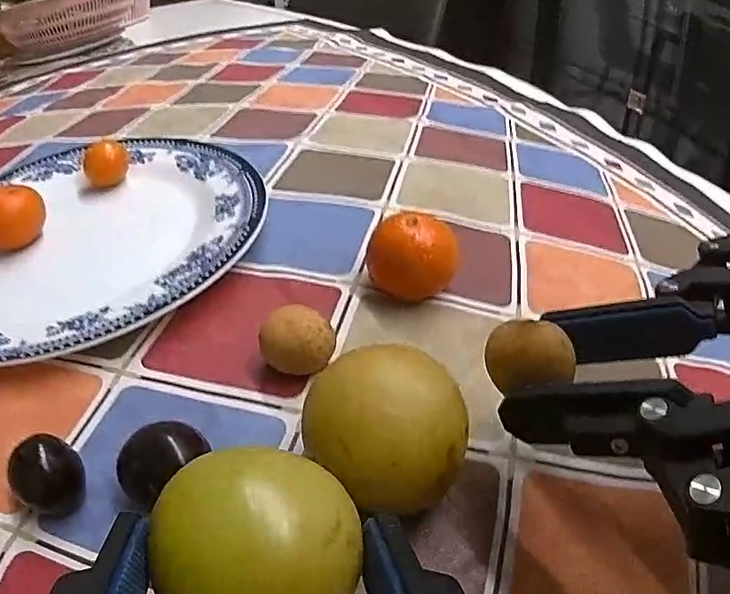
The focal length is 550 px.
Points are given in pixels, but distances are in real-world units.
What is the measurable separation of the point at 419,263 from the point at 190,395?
0.105m

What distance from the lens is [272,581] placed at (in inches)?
3.31

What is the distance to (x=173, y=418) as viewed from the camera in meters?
0.181

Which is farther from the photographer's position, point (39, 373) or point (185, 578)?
point (39, 373)

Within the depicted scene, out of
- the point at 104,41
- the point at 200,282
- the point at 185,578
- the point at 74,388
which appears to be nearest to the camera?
the point at 185,578

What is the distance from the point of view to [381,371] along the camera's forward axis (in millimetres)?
146

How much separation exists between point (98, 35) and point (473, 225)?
0.694 metres

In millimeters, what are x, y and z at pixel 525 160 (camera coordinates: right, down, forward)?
(120, -102, 383)

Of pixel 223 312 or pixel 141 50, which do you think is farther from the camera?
pixel 141 50

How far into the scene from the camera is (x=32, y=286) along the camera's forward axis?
9.18 inches

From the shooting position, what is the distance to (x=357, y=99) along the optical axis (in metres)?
0.464

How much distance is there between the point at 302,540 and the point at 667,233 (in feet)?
1.089

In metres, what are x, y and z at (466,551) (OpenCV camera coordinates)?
(0.033, 0.074, 0.150)

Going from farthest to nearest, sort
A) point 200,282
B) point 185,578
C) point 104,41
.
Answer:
point 104,41 → point 200,282 → point 185,578

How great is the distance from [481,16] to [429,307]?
1.726 m

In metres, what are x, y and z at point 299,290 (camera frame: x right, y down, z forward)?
(-0.029, -0.003, 0.241)

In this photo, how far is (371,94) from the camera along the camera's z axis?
0.476 metres

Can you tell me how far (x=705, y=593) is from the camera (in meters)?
0.139

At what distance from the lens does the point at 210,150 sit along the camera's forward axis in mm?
327

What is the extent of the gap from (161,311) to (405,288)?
0.100 m

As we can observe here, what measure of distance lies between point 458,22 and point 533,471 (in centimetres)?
223.6

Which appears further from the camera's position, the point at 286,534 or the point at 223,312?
the point at 223,312

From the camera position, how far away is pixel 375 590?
0.309 feet
